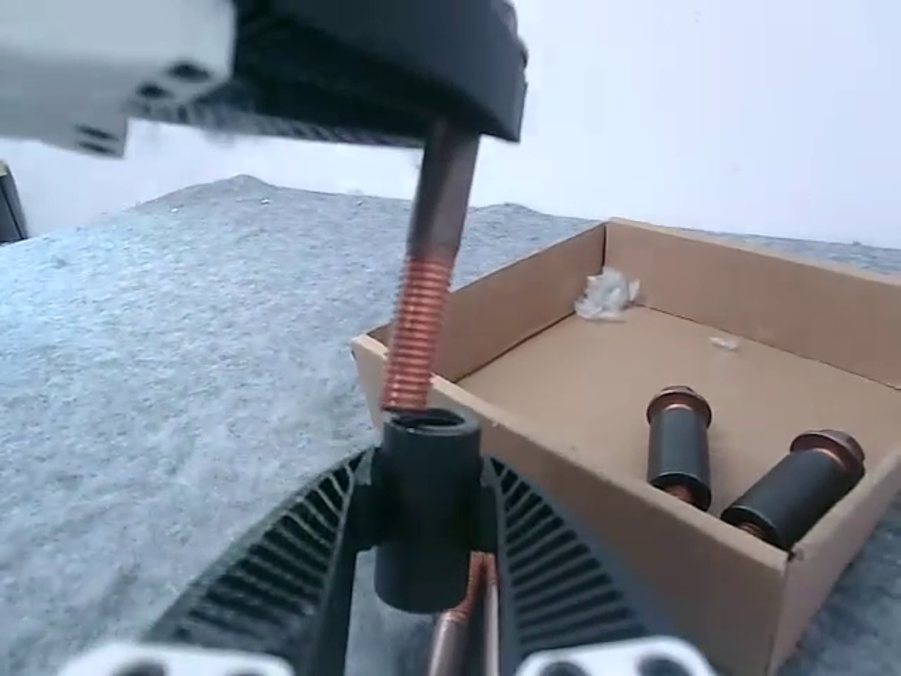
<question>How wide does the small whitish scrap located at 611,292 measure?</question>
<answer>~2.1 centimetres</answer>
